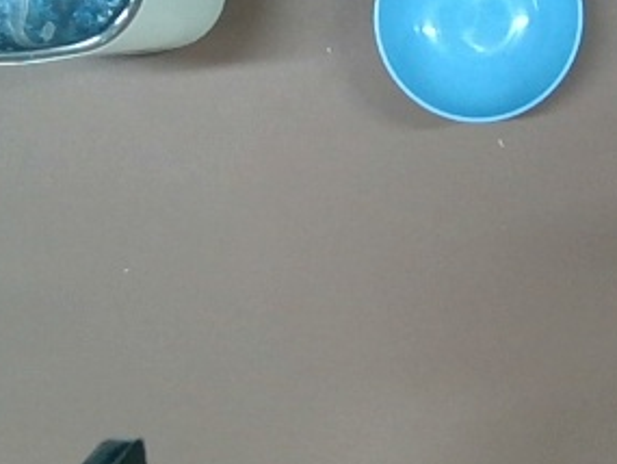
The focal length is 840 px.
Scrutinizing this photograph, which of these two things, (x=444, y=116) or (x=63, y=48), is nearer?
(x=63, y=48)

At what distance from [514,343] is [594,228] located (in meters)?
0.11

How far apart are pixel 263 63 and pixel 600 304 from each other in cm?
30.3

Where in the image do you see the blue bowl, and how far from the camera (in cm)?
[479, 14], 55.9 cm

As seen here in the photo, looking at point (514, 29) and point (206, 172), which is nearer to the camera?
point (514, 29)

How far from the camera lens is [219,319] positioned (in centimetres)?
65.8

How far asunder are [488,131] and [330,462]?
0.28 meters

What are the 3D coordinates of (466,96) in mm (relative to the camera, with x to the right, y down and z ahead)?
(106, -91, 554)

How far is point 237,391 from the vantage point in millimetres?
669

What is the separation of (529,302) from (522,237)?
0.163 ft

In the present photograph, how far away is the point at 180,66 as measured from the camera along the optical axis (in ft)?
2.03

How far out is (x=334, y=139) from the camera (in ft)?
2.01

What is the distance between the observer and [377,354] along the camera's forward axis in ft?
2.11

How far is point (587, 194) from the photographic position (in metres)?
0.59

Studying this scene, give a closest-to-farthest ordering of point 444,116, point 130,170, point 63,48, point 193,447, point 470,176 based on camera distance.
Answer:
point 63,48
point 444,116
point 470,176
point 130,170
point 193,447

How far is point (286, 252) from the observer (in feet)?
2.09

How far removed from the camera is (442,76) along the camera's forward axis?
56.1cm

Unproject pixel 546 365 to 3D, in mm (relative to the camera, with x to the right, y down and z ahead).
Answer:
(179, 101, 620)
